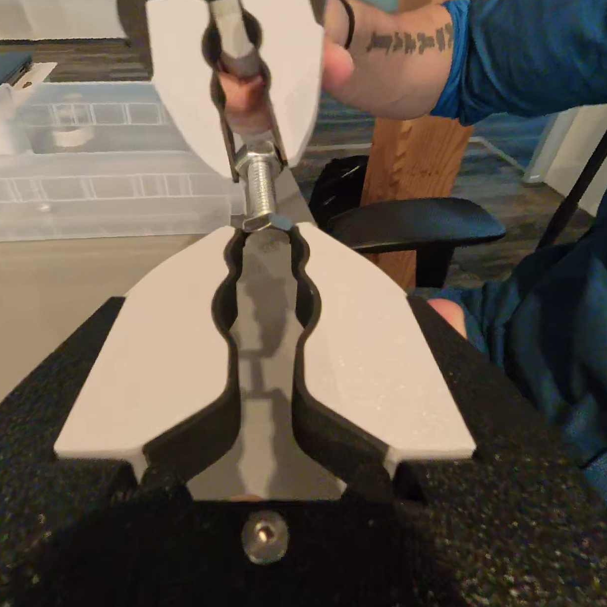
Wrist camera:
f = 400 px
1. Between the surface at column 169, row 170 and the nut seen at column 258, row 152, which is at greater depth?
the surface at column 169, row 170
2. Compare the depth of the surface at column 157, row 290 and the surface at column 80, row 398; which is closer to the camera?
the surface at column 80, row 398
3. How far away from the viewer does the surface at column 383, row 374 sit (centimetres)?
7.9 cm
